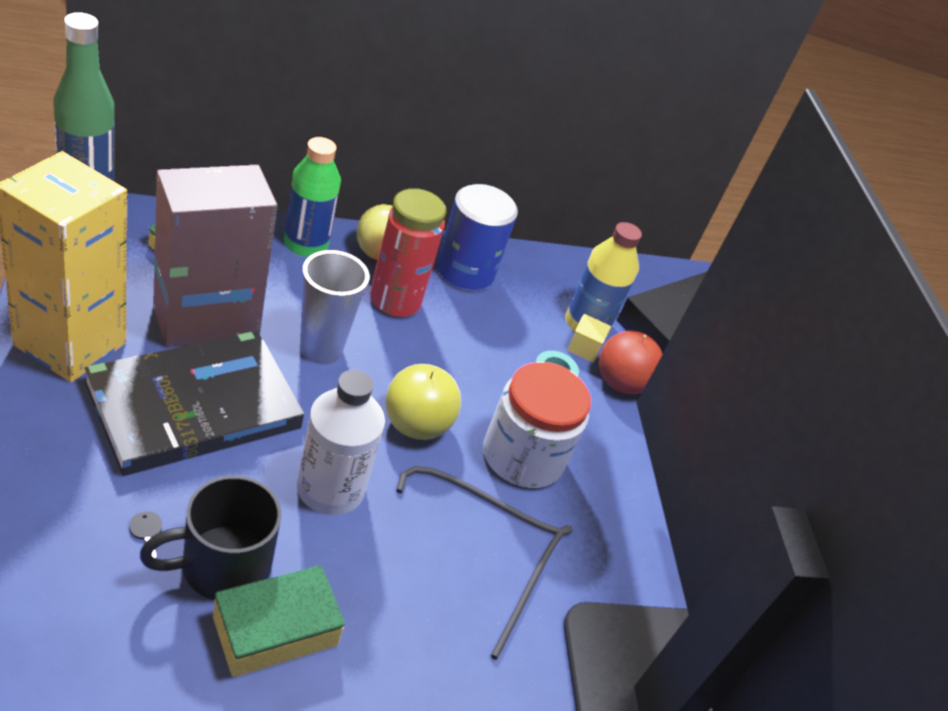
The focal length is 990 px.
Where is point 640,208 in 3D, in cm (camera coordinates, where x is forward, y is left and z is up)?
(170.0, -28.6, 25.2)

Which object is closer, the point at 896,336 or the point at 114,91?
the point at 896,336

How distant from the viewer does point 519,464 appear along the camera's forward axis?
0.978 metres

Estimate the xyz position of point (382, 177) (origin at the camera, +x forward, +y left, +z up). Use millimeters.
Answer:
(1587, 147, 286)

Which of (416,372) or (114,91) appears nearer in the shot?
(416,372)

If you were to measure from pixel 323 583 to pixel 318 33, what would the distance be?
0.863m

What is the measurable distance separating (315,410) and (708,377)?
1.128 feet

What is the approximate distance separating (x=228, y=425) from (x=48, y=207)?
0.252 m

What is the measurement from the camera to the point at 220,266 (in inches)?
38.10

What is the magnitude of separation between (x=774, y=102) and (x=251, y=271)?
10.613ft

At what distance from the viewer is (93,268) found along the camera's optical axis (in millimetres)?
893

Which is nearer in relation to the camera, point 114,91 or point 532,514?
point 532,514

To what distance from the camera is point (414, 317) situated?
1144 millimetres

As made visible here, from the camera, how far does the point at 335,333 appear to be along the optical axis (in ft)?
3.348

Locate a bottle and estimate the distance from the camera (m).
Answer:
(312, 200), 1.114 m

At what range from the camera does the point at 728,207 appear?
10.373ft

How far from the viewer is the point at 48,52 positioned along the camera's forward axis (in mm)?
2841

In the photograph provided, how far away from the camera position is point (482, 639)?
0.874m
